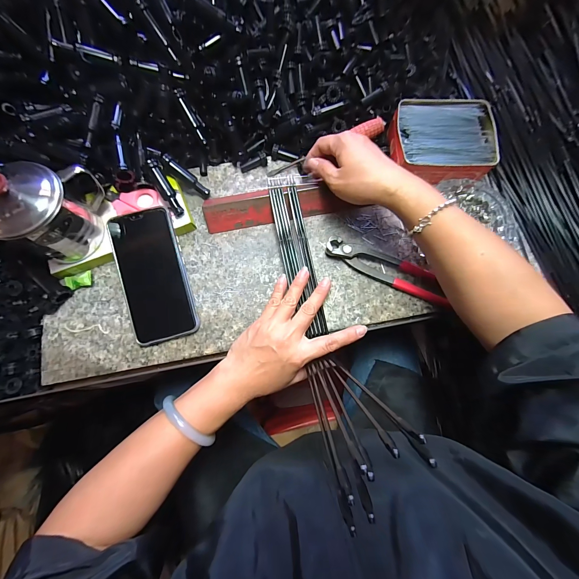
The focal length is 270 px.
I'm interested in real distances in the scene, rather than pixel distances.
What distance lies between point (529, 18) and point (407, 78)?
0.824ft

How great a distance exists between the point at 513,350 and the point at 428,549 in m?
0.166

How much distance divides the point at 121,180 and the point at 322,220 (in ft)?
0.824

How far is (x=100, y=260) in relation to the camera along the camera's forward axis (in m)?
0.353

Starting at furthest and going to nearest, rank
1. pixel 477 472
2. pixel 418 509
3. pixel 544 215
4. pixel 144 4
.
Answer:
pixel 544 215 > pixel 144 4 > pixel 477 472 > pixel 418 509

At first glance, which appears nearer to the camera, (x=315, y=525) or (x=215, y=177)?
(x=315, y=525)

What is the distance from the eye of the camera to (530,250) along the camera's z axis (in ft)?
1.177

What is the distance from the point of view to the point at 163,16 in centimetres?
31.5

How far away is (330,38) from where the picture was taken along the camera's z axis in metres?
0.346

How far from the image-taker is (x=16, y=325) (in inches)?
13.02

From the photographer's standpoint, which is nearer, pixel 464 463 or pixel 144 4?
pixel 464 463

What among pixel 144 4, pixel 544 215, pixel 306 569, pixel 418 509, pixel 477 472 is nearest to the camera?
pixel 306 569

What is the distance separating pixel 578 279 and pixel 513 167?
6.75 inches

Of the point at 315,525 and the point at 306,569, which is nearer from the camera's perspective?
the point at 306,569

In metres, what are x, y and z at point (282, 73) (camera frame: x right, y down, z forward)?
(-0.009, -0.283, 0.356)

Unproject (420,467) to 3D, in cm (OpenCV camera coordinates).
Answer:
(12.3, 16.7, 25.5)

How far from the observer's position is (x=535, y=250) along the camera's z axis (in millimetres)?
360

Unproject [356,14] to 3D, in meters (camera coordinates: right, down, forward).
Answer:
(0.086, -0.349, 0.346)

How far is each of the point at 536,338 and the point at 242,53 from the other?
1.446ft

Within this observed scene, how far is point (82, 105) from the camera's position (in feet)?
1.063

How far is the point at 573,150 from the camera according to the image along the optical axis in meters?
0.374

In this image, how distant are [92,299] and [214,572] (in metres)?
0.308

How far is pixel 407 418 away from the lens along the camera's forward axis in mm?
437
